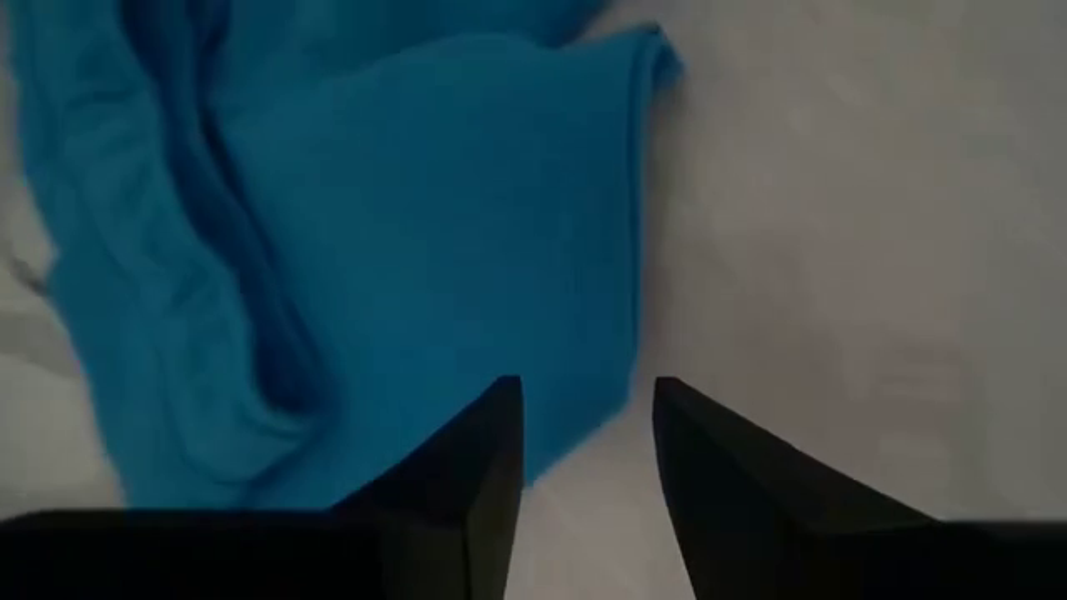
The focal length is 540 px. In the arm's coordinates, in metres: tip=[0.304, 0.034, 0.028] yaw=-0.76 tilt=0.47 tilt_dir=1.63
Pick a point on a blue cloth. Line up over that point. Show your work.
Blue cloth: pixel (335, 172)
Going straight down, the gripper lands at: (622, 367)
Error right in the picture ≈ -0.088 m
Error up in the picture ≈ 0.056 m
Picture right, in the arm's axes = (cos(yaw), sin(yaw)) = (cos(-0.76), sin(-0.76)) = (0.725, -0.689)
Picture up, in the arm's axes = (-sin(yaw), cos(yaw)) = (0.689, 0.725)
Move = error right · picture right + error up · picture up = -0.088 · (0.725, -0.689) + 0.056 · (0.689, 0.725) = (-0.025, 0.101) m
New position = tip + move = (0.304, 0.034) + (-0.025, 0.101) = (0.279, 0.135) m
Distance to move = √((-0.025)² + 0.101²) = 0.104 m
Lined up before the move (within 0.02 m)? 0.104 ≥ 0.02, so no
